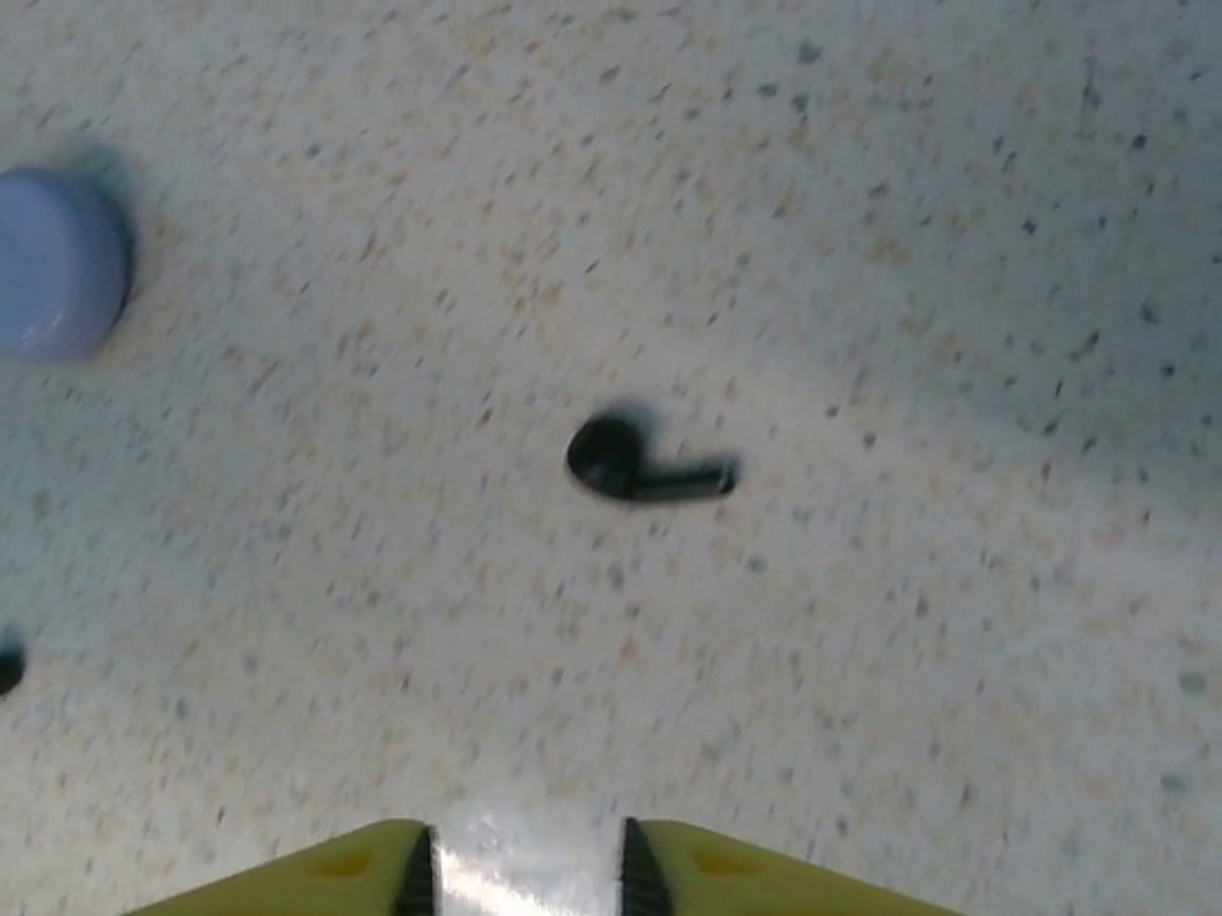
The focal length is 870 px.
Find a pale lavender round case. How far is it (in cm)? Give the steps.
Location: (41, 265)
Endpoints: (42, 169), (42, 362)
Apparent size = 362 - 169 = 193 px
Actual size ≈ 4.7 cm
Depth = focal length * actual size / apparent size = 870 * 4.7 / 193 = 21.2 cm
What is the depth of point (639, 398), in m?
0.177
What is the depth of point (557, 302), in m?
0.182
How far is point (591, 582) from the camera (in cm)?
18.3
